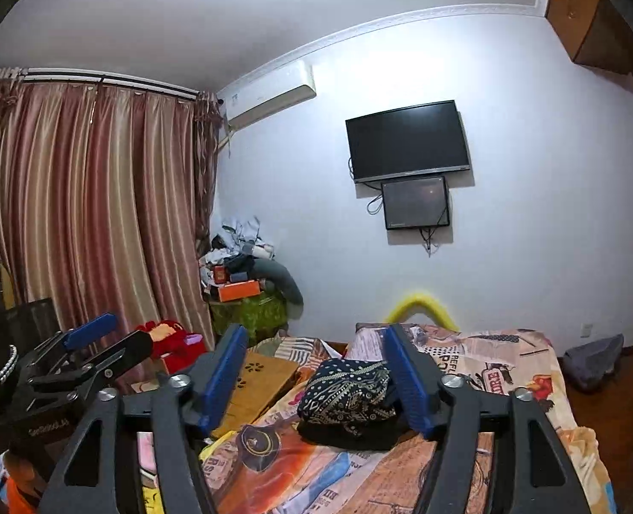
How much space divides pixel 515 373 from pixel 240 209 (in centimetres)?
221.5

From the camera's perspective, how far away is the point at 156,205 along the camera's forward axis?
1.685m

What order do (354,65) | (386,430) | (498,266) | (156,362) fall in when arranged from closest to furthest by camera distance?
(386,430)
(156,362)
(498,266)
(354,65)

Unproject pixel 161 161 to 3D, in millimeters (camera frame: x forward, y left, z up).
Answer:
(1736, 1221, 768)

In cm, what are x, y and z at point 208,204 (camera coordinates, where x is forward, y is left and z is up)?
(219.2, 96.0, 47.8)

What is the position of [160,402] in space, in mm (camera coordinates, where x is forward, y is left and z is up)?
(62, 48, -45)

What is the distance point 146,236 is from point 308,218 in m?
1.216

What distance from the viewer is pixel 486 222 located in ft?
4.263

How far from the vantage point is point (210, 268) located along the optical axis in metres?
1.934

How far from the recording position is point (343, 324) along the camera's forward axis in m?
1.871

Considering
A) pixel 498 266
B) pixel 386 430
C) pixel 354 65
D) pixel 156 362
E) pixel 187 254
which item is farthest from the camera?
pixel 187 254

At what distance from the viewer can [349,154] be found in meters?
1.663

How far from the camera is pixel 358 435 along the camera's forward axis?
46.1cm

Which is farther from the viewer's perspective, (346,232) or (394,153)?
(346,232)

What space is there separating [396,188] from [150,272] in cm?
176.3

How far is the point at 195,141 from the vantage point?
2034 millimetres

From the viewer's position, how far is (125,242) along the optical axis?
4.739 ft

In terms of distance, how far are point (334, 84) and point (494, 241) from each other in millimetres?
1506

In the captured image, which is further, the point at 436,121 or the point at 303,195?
the point at 303,195

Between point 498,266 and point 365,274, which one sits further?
point 365,274

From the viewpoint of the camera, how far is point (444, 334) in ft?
2.818

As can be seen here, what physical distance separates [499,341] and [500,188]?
0.961m

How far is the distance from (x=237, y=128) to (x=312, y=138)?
0.839 meters
